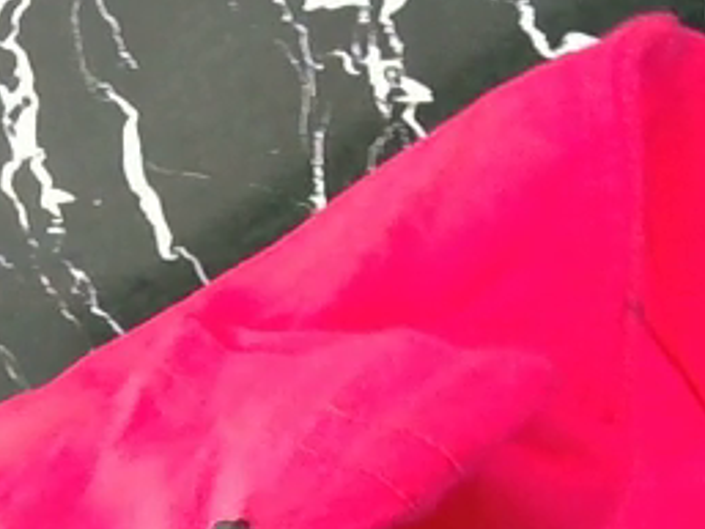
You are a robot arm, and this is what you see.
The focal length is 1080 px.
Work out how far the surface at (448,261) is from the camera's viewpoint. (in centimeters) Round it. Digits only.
27
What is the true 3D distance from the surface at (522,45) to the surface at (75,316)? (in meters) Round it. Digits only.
0.17
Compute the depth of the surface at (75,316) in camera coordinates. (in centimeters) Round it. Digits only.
37
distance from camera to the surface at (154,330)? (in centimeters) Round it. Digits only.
34
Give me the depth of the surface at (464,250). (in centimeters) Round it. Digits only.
27
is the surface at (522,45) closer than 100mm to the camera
No
